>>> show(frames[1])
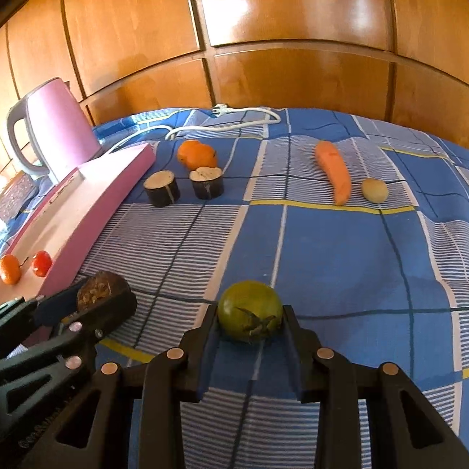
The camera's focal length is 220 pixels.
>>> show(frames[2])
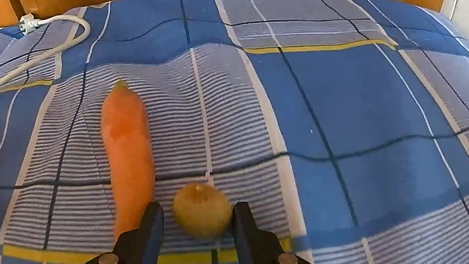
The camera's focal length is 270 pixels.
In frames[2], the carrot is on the left.
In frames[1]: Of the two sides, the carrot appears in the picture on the right.
